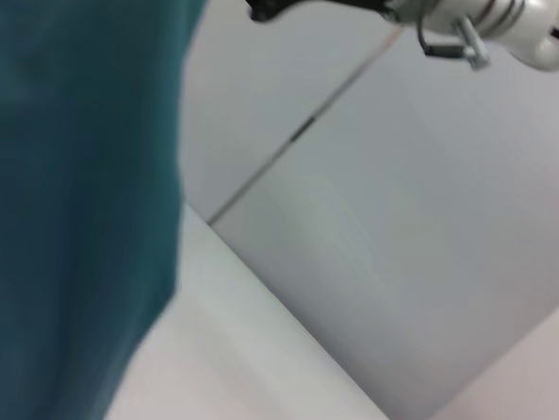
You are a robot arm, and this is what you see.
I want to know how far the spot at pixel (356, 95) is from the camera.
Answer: 73.0 centimeters, roughly.
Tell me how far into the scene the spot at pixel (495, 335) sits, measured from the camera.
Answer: The depth is 71.7 centimeters.
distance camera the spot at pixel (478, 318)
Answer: The spot at pixel (478, 318) sits about 71.9 centimeters away.
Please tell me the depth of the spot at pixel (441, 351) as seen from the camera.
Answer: 72.9 centimeters.
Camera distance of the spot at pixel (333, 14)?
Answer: Close to 73.1 centimeters.
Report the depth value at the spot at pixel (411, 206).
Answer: That's 72.4 centimeters.
